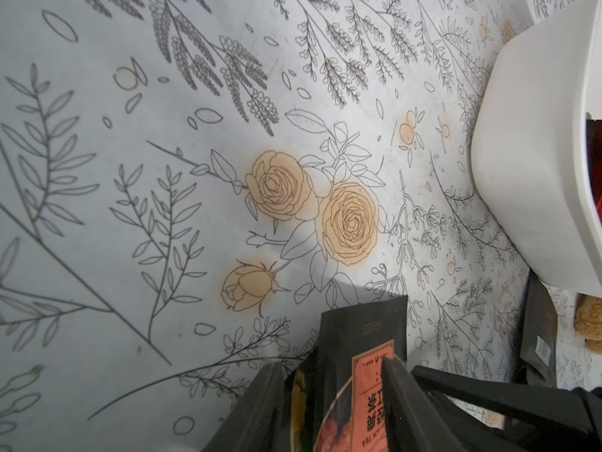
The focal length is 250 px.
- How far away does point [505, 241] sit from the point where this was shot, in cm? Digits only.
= 21.2
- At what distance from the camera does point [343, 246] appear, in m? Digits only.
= 0.124
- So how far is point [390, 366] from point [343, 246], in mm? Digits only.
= 54
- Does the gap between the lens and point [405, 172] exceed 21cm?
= No
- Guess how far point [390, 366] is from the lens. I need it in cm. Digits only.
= 8.4
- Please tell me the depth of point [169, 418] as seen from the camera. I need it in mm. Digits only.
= 90
